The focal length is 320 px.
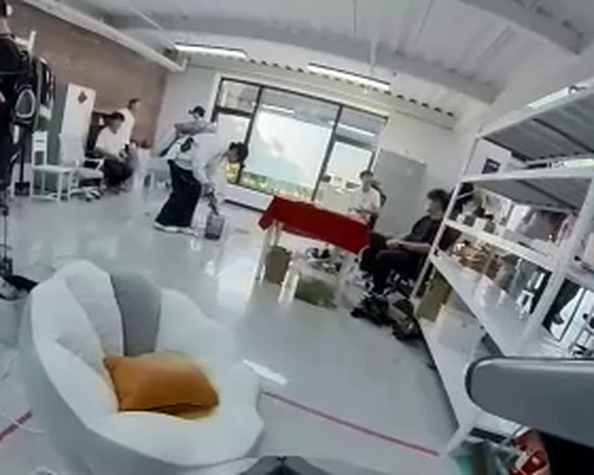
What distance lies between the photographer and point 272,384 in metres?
1.46

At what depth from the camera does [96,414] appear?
541 millimetres

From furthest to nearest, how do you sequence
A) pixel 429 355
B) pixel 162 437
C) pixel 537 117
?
1. pixel 429 355
2. pixel 537 117
3. pixel 162 437

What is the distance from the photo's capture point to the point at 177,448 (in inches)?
23.61

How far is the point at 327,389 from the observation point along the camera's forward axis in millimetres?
1546

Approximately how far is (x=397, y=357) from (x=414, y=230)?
5.564ft

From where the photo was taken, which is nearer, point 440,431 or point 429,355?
point 440,431

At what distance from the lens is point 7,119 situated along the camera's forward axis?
125.7cm

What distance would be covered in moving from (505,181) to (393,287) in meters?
1.70

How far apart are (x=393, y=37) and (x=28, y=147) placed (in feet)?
14.93

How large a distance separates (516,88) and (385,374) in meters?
3.63

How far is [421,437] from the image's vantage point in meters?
1.34

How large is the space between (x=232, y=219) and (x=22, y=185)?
120.31 inches

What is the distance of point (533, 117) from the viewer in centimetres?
183.4

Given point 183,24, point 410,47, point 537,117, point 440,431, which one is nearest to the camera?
point 440,431

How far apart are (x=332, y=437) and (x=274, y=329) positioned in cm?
91.4

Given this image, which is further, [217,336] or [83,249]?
[83,249]

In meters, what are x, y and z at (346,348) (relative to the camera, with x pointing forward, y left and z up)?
(2.050, -0.344, -0.741)

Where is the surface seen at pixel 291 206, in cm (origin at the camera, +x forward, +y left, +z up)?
(266.3, 4.3, 25.5)

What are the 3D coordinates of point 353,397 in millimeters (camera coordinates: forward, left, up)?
(1533, -308, -833)

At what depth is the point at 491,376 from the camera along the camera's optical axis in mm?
118

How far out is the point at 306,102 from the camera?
19.343 ft

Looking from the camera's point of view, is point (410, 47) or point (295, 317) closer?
point (295, 317)
